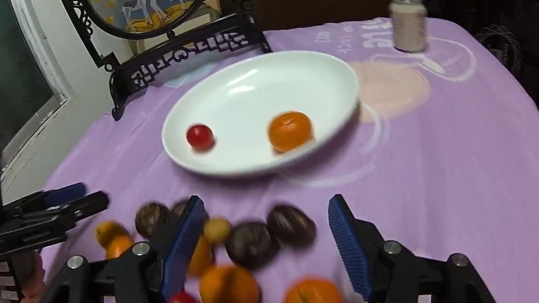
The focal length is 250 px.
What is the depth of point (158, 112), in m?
0.44
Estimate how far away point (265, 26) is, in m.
1.14
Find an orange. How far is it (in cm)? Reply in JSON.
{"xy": [290, 130], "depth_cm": 23.0}
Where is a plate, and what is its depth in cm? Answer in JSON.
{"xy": [231, 99], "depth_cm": 37.8}
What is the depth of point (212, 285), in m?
0.14
